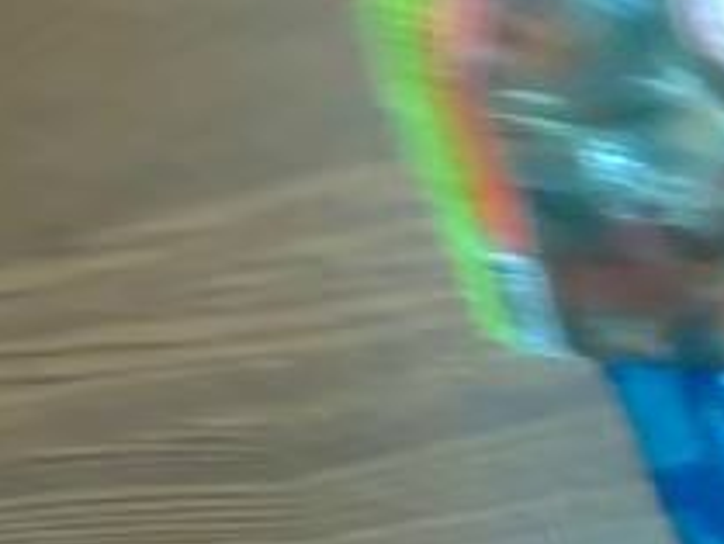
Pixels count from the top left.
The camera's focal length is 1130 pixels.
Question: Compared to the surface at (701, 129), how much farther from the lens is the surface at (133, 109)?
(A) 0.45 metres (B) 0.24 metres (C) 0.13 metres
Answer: (C) 0.13 metres

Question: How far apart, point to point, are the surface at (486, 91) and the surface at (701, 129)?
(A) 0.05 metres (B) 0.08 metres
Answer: (A) 0.05 metres

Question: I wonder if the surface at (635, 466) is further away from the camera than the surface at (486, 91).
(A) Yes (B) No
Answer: (A) Yes

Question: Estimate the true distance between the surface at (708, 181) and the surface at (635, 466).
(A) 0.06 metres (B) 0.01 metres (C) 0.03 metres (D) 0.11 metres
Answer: (D) 0.11 metres

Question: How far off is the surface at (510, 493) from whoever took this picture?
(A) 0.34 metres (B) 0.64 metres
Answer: (A) 0.34 metres

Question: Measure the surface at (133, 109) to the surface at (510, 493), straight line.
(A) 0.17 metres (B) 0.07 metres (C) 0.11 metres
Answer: (A) 0.17 metres

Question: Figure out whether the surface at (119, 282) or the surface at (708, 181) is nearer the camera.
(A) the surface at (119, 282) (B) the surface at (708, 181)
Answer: (B) the surface at (708, 181)

